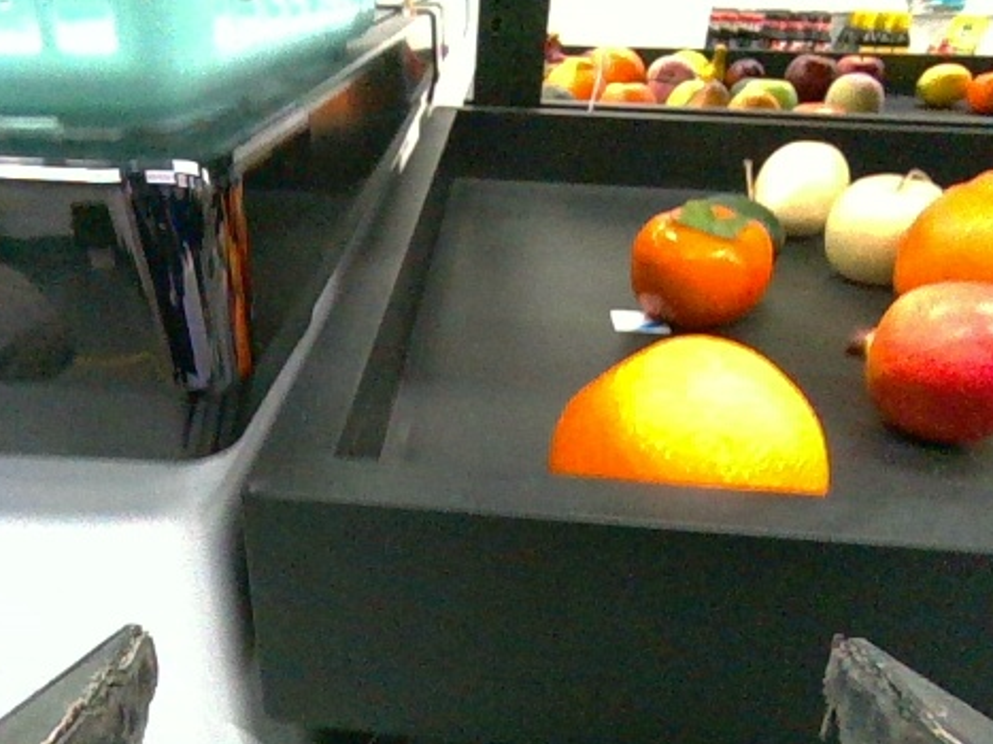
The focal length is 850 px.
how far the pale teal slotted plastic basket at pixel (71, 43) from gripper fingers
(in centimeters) 18.0 cm in a straight line.
